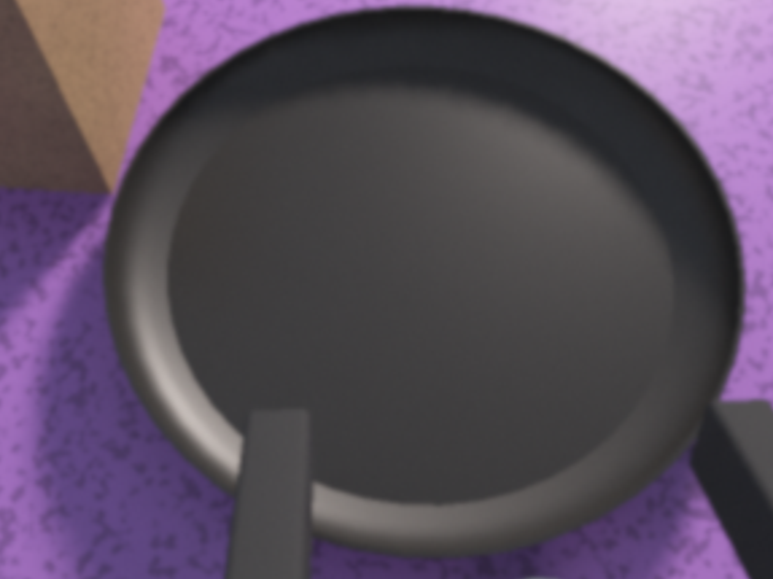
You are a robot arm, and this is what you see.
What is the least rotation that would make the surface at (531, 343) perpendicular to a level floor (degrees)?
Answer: approx. 90°
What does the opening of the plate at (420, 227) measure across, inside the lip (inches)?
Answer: approx. 5.6 inches
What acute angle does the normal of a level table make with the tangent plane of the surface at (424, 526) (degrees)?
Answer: approx. 60°
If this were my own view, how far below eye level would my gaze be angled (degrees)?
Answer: approx. 62°
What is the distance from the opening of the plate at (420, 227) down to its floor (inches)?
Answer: approx. 0.4 inches
